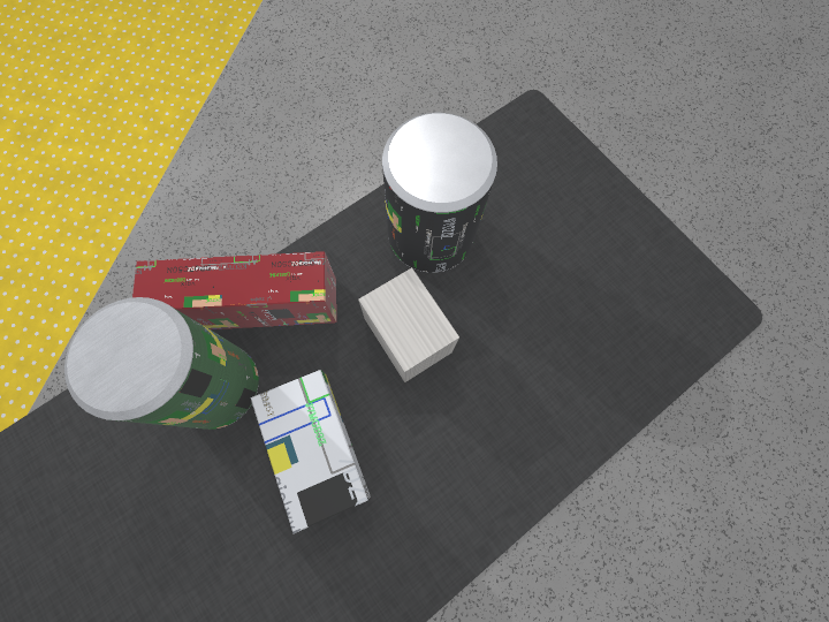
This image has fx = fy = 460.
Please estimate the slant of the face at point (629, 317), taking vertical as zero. 90 deg
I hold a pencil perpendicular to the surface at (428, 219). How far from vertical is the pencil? 90 deg
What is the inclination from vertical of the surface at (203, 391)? 0 deg
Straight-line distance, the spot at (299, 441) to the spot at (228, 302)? 109 mm
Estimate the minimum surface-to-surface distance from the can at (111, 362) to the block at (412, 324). 92 mm
